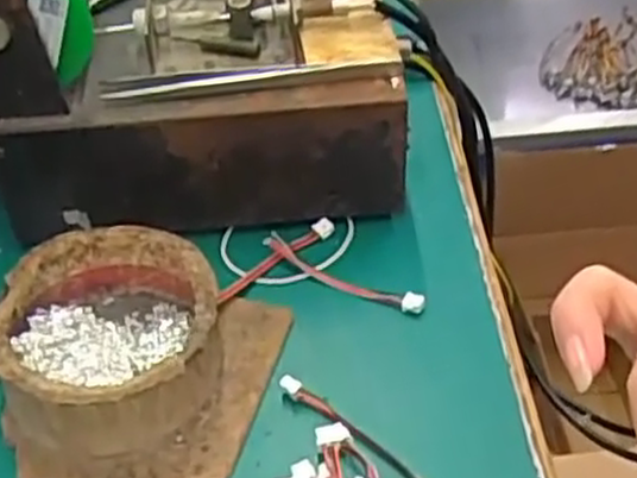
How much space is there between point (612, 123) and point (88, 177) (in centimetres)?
82.9

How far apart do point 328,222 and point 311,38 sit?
84 mm

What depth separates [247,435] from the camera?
34.4 cm

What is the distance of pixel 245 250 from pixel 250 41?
9.4 cm

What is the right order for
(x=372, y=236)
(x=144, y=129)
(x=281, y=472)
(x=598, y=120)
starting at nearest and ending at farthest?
1. (x=281, y=472)
2. (x=144, y=129)
3. (x=372, y=236)
4. (x=598, y=120)

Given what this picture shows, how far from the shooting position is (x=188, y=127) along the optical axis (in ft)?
1.251

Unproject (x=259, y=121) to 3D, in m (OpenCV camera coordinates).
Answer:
(-0.025, -0.049, 0.382)

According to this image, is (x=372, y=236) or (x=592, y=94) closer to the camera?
(x=372, y=236)

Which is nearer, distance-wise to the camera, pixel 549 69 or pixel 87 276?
pixel 87 276

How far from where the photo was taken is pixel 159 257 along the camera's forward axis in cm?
36.8

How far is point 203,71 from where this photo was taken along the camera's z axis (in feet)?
1.293

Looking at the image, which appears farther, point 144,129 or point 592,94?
point 592,94

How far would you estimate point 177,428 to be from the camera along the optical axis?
1.122 feet

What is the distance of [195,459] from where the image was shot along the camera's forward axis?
336 mm

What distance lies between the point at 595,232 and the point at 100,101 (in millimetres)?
871

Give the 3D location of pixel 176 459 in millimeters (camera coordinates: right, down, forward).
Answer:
(-52, 80, 336)

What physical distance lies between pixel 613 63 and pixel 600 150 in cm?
18.1

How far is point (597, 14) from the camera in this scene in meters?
1.298

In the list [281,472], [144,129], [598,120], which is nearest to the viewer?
[281,472]

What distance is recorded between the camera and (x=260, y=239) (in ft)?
1.390

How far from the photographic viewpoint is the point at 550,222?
1109mm

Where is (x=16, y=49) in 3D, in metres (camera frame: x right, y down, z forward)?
(-0.118, -0.074, 0.355)

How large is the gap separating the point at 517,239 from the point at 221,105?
0.788 meters
